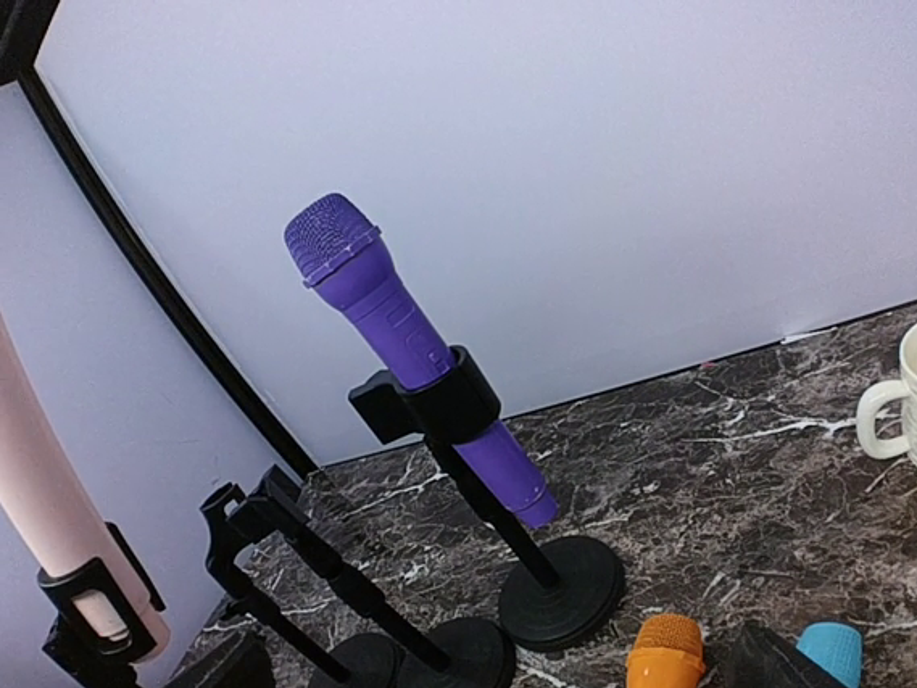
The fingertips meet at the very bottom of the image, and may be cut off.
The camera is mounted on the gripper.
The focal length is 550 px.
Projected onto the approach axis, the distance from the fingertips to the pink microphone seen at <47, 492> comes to 5 cm.
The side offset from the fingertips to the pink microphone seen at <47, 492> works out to 16 cm to the left.
